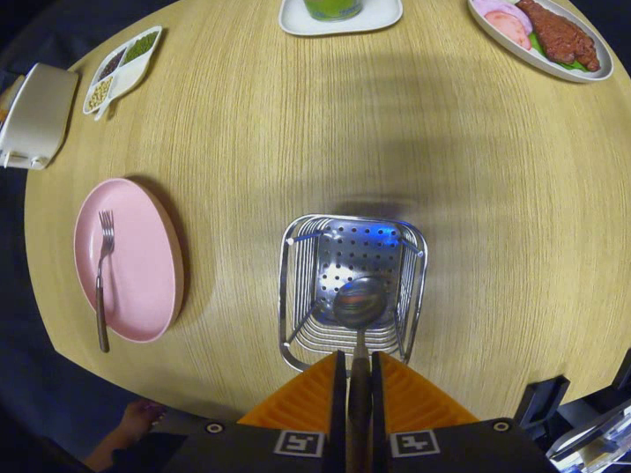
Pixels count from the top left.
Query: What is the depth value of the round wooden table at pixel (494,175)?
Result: 20.8 centimetres
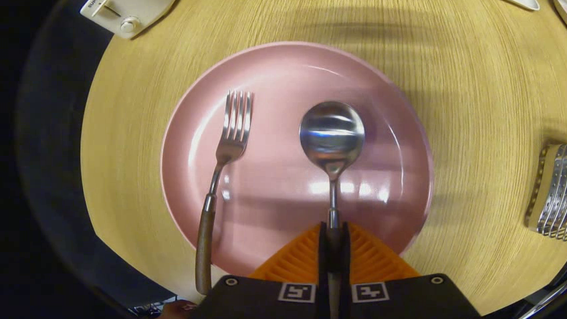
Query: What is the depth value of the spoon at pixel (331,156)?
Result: 13.1 centimetres
